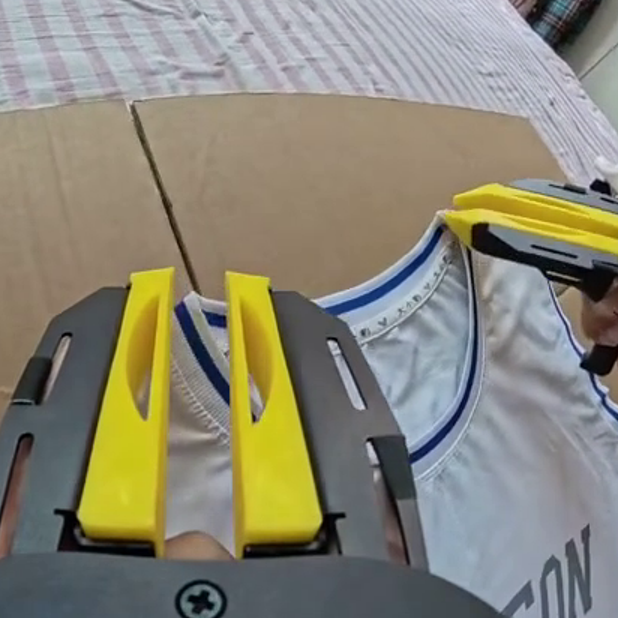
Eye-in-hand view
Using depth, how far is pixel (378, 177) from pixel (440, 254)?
About 3.8 inches, straight-line.

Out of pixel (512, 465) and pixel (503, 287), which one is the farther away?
Pixel (503, 287) lies farther out.

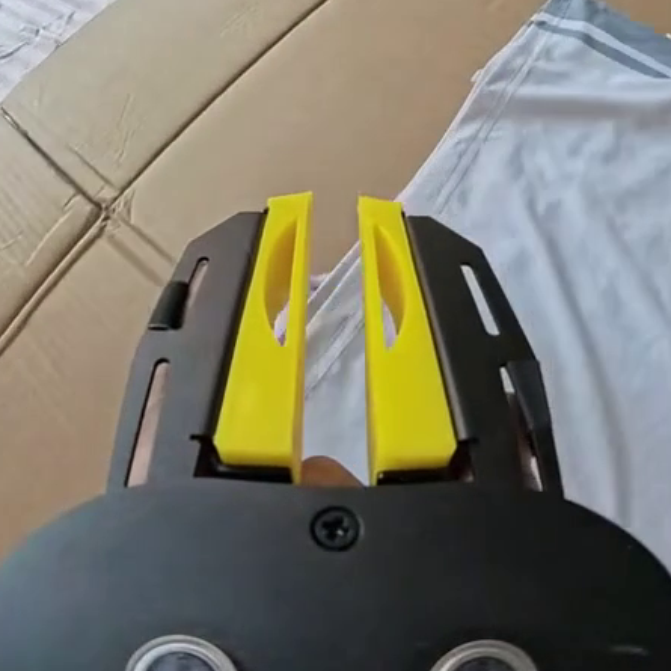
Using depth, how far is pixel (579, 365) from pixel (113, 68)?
About 22.7 inches, straight-line.

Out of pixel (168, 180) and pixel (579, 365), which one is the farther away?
Pixel (168, 180) lies farther out.

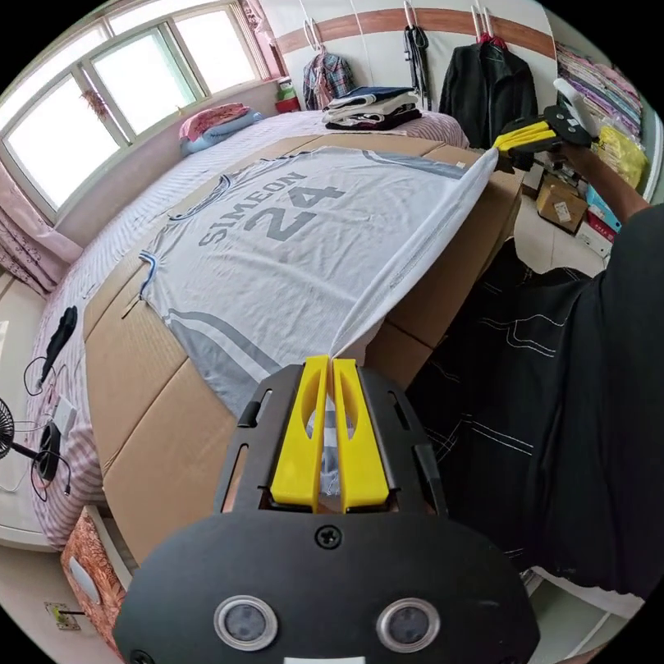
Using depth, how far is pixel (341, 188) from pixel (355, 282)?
About 13.3 inches, straight-line.

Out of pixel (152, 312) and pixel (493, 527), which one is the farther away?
Pixel (152, 312) lies farther out.

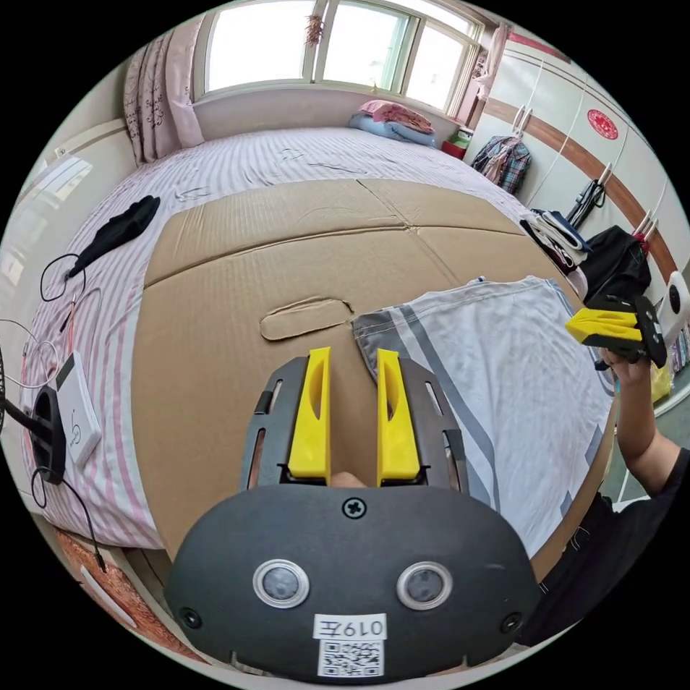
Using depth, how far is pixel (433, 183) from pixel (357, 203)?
About 25.5 inches, straight-line.

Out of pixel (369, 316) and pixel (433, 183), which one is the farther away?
Pixel (433, 183) lies farther out.

